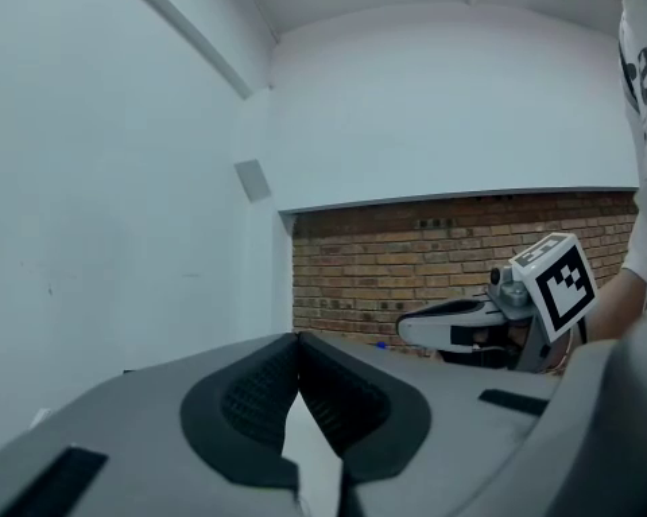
At what distance from the camera does the surface at (x=351, y=73) appear? [cm] Round it. Digits only.
Answer:
112
Estimate depth: the surface at (x=398, y=225). [cm] Round it. Digits only.
Answer:
119
Depth reading at the surface at (x=391, y=59)? [cm] Round it. Digits only.
Answer:
106
Is the surface at (x=179, y=356) nearer than 30 centimetres to the camera or not? Yes or no?
Answer:
No.
Is the camera more than 200 centimetres away from the surface at (x=263, y=300)? Yes or no?
Answer:
No.
distance camera the surface at (x=371, y=245)
[cm] Round it. Digits only.
Answer:
122
